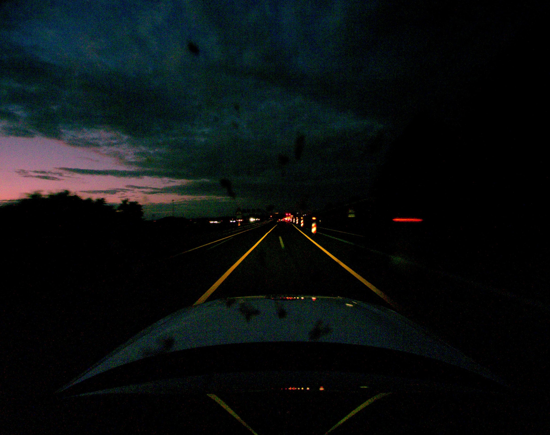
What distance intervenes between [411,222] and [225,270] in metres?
18.1

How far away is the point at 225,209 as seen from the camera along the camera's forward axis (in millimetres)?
27385

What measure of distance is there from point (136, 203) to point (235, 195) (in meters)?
44.8

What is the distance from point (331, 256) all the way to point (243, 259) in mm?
3291

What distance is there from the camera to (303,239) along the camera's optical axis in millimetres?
14119

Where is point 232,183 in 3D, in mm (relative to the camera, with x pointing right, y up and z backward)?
(-6217, 4255, -27431)

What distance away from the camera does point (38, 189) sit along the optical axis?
37.8 m

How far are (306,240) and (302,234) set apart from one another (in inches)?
184

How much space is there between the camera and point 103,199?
55745 mm

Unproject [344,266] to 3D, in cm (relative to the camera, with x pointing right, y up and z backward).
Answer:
(200, -153, -633)

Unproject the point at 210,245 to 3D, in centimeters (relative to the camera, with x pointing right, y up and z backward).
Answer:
(-380, -161, -1145)

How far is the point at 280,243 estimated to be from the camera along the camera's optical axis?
39.7 ft

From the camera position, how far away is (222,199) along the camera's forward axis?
27126 mm

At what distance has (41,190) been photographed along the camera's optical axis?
125ft

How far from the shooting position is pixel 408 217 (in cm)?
1925

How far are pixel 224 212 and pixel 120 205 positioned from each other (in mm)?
47070

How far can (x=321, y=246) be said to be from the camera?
10.4 meters

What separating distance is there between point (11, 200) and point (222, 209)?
29.1 meters
